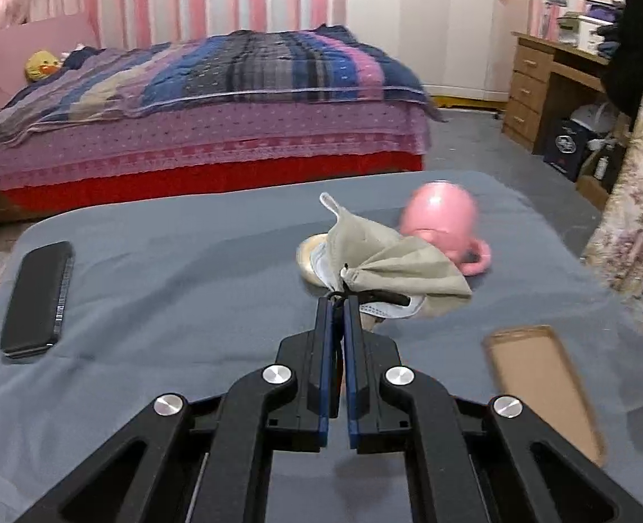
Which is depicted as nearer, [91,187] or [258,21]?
[91,187]

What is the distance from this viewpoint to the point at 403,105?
41.84 inches

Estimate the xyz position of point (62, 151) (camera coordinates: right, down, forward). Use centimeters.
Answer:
(-98.3, -37.4, 98.9)

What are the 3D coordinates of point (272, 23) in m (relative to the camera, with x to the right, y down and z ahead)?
(-0.436, -1.965, 2.392)

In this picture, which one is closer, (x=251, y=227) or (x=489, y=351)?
(x=489, y=351)

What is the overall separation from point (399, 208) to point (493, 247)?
0.121m

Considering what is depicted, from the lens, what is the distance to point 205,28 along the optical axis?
2.329m

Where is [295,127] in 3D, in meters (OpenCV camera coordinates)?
(-0.091, -0.441, 1.090)

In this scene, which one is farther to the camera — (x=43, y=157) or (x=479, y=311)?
(x=43, y=157)

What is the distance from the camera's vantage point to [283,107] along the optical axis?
1.044 meters

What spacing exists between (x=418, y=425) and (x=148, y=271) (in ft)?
1.071

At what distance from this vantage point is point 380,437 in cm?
6.5

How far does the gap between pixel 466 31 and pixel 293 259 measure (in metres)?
2.651

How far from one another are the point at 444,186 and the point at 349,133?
2.867ft

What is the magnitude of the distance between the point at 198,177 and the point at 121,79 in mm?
564

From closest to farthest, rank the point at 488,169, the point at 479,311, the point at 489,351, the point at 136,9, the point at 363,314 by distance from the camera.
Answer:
the point at 363,314
the point at 489,351
the point at 479,311
the point at 488,169
the point at 136,9

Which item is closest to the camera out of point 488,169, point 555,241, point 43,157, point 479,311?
point 479,311

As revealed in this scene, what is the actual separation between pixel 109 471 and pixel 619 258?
3.589ft

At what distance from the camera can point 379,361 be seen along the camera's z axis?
0.281ft

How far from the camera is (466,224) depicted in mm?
309

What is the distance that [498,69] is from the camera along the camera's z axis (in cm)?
223.5

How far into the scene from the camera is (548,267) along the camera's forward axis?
330mm

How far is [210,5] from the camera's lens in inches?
86.88
